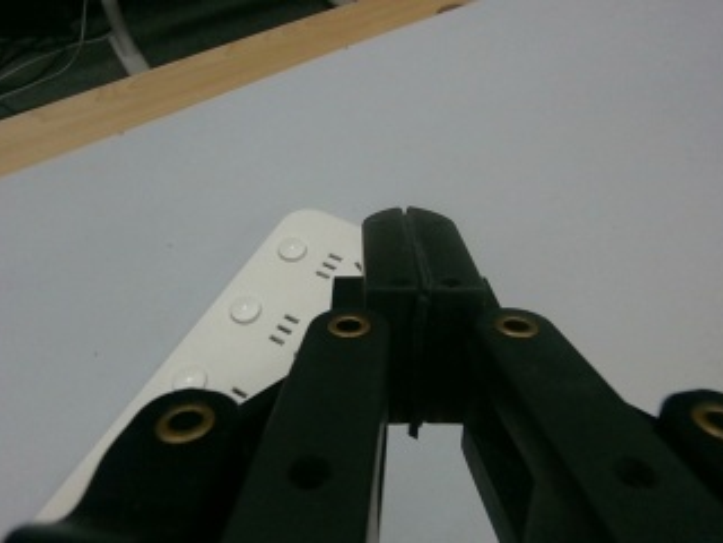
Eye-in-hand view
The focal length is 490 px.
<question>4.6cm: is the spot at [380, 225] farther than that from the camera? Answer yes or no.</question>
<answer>Yes</answer>
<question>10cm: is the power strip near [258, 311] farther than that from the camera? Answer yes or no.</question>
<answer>Yes</answer>
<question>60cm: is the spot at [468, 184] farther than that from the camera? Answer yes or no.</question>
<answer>No</answer>
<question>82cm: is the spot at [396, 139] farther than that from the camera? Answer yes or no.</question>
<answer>No</answer>
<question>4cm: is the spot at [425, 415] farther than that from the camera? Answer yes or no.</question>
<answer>Yes</answer>
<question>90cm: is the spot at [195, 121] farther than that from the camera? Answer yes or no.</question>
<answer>No</answer>
